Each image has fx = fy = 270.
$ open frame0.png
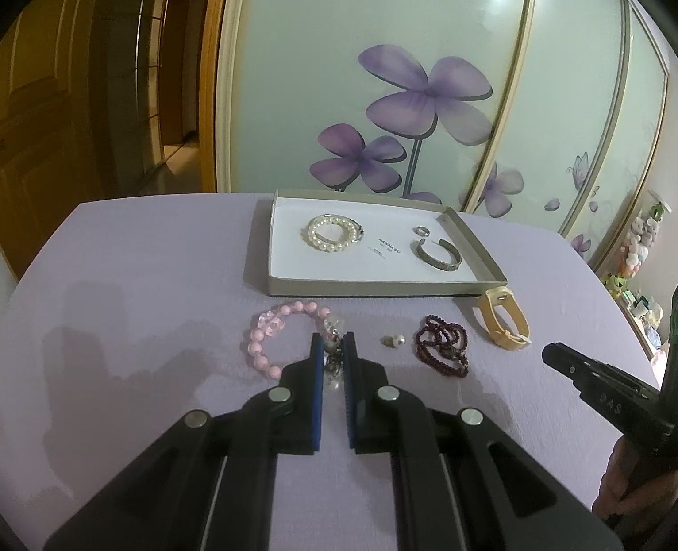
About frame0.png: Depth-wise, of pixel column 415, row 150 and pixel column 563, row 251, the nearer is pixel column 563, row 251.
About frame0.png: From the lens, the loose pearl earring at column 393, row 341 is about 242mm away.
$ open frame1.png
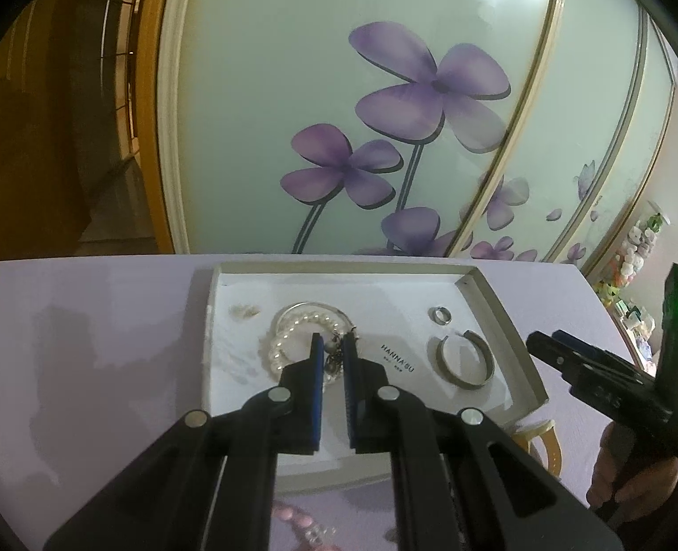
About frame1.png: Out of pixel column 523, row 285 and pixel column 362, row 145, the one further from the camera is pixel column 362, row 145.
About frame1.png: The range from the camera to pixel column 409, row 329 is 251mm.
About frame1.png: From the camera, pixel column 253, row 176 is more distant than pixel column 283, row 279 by 285mm.
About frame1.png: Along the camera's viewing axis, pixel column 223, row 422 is 62mm out.
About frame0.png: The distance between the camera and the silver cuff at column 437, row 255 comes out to 367mm.
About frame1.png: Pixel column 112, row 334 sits 170mm from the camera.
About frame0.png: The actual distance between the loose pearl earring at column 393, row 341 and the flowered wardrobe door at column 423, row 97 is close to 687mm.
